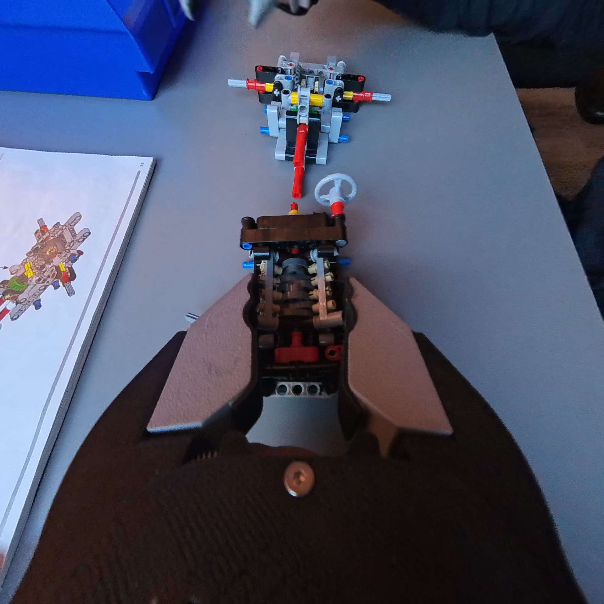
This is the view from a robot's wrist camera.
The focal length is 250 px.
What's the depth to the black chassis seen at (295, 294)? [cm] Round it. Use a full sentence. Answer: From the lens, the black chassis seen at (295, 294) is about 13 cm away.
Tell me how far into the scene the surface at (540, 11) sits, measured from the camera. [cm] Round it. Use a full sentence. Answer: The surface at (540, 11) appears at a camera distance of 23 cm.
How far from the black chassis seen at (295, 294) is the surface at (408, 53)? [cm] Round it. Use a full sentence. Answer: The segment joining the surface at (408, 53) and the black chassis seen at (295, 294) has a length of 28 cm.
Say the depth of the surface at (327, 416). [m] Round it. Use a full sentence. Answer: From the lens, the surface at (327, 416) is about 0.14 m away.
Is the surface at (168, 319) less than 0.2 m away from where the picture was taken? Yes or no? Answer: Yes.
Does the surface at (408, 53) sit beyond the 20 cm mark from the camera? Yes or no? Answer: Yes.
